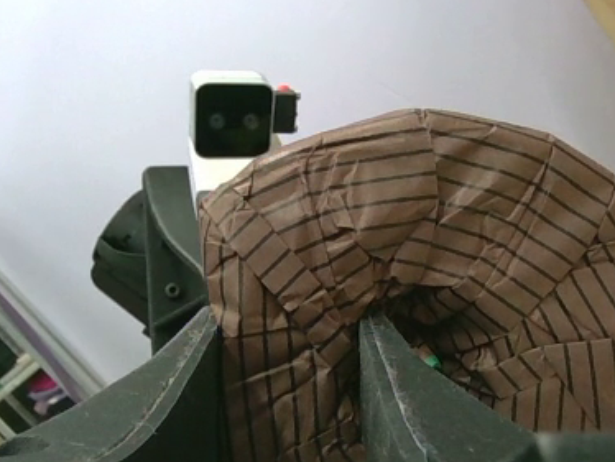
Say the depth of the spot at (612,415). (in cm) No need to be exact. ~14 cm.
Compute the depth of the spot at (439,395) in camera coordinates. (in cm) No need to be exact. ~9 cm.
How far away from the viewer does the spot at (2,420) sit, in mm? ~2514 mm.
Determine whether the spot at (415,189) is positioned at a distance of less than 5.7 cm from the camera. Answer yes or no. No.
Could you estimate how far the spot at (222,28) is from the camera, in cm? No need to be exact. ~65 cm.
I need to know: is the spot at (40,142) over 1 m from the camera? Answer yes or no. No.
